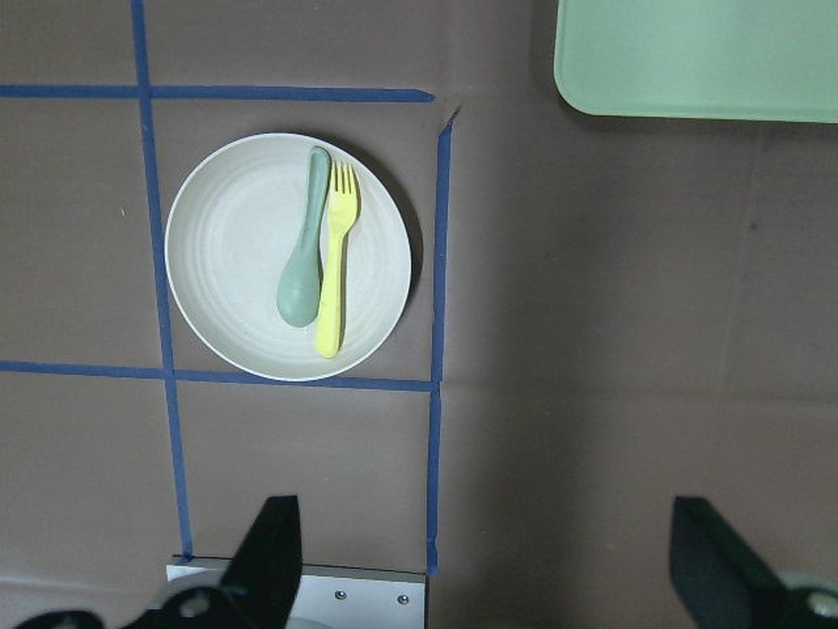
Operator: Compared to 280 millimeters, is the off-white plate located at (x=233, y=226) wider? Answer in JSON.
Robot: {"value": false}
